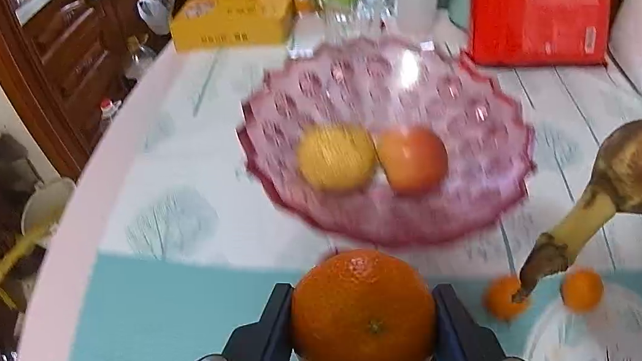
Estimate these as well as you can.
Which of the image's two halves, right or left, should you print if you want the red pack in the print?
right
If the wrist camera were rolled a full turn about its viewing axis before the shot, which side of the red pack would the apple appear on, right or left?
left
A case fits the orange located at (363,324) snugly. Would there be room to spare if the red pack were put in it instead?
no
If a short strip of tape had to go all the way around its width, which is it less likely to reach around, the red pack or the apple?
the red pack
